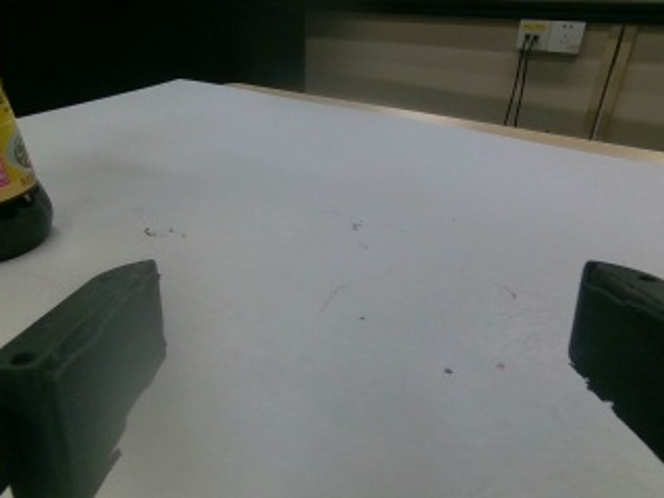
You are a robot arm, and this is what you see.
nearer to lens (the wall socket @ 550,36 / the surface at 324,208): The surface at 324,208
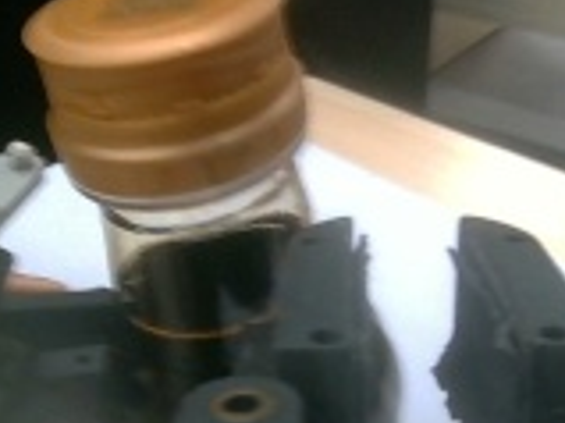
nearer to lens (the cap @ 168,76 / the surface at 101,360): The cap @ 168,76
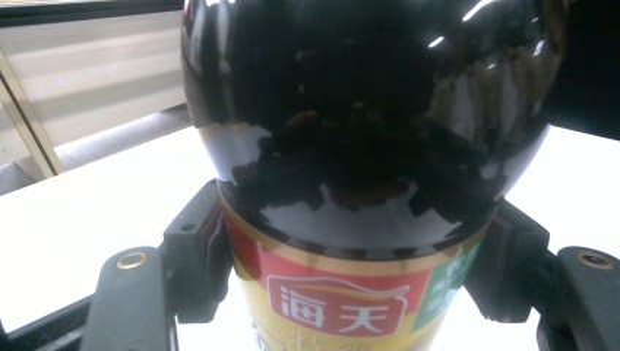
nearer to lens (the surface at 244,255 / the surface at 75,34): The surface at 244,255
